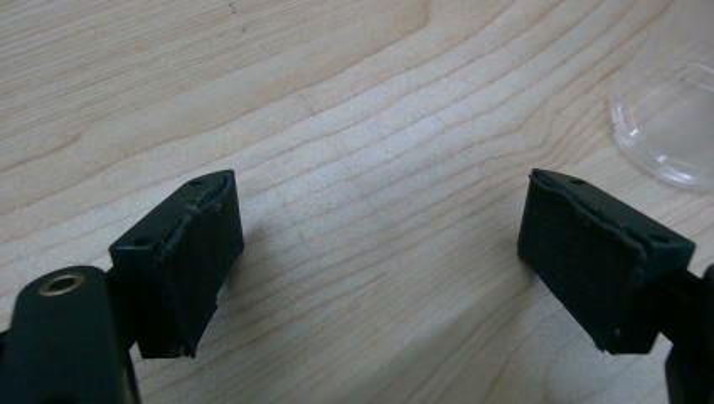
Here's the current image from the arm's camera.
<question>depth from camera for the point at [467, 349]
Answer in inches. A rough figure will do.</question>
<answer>approx. 4 inches</answer>
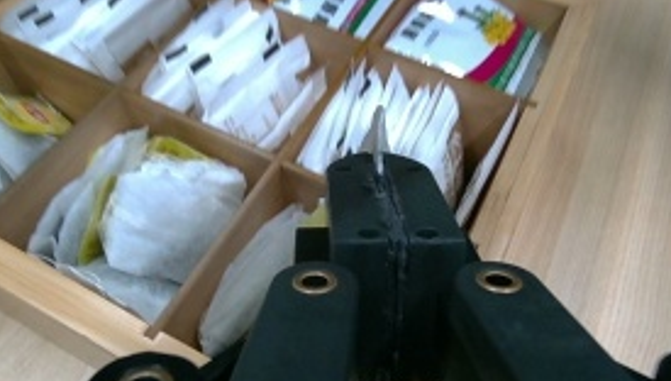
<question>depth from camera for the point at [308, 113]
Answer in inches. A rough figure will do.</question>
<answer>approx. 8 inches</answer>
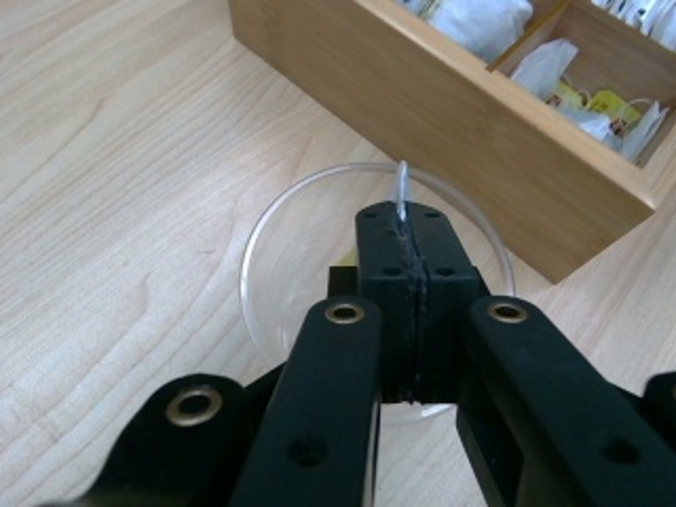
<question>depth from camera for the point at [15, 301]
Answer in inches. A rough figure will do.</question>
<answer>approx. 8 inches</answer>
